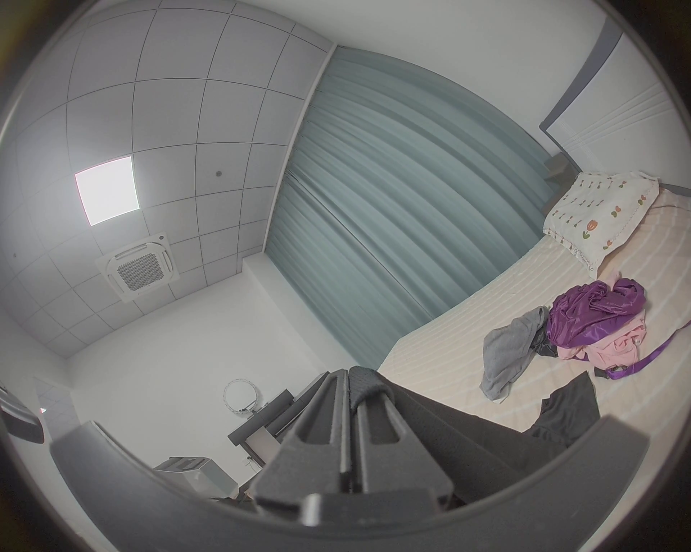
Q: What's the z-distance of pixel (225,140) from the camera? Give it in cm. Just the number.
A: 139.6
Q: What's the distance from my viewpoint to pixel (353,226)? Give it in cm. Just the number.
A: 196.5
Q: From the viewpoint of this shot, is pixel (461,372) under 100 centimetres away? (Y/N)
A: Y
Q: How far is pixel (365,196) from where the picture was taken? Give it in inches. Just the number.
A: 68.9
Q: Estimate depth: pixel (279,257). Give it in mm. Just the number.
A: 3132
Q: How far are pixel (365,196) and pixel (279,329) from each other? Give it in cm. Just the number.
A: 248.6
